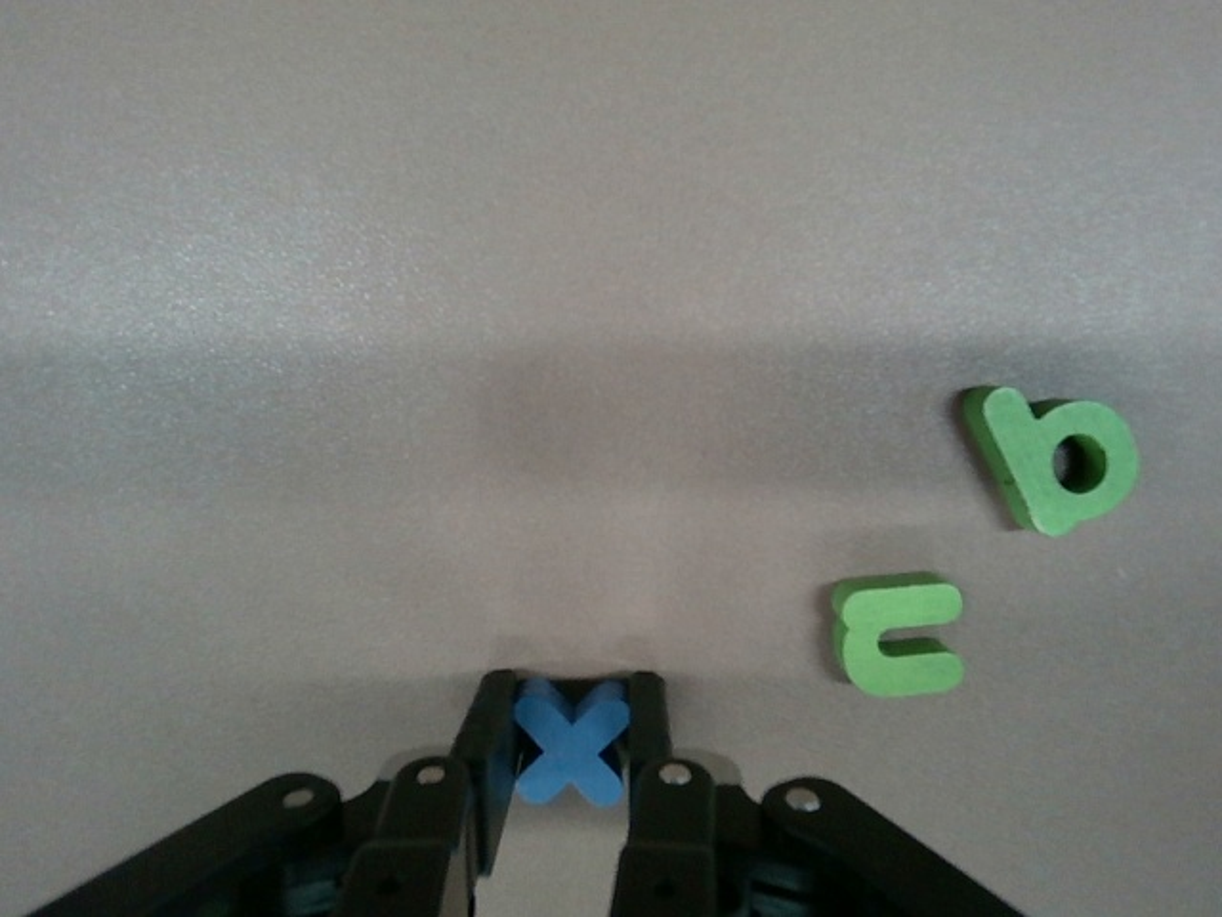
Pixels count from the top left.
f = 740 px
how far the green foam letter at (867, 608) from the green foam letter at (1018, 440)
4.3 cm

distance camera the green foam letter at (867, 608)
14.6 cm

